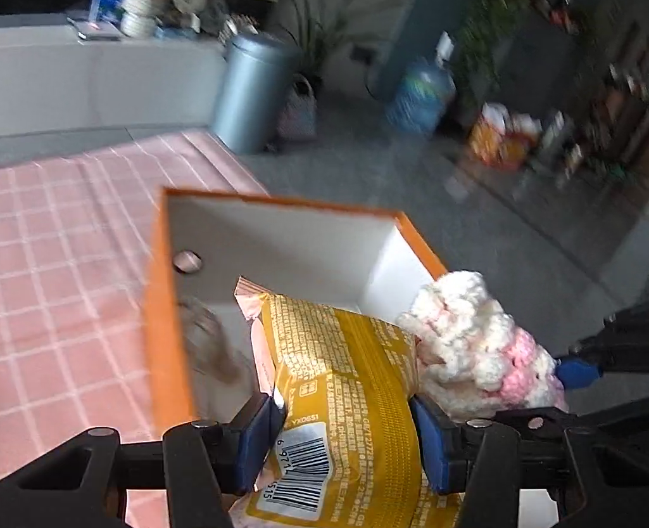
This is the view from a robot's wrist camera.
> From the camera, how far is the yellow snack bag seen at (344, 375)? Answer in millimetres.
Its depth is about 133 millimetres.
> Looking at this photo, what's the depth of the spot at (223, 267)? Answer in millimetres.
378 millimetres.
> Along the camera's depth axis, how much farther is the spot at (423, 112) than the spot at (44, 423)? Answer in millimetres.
The spot at (423, 112) sits 2156 millimetres further back.
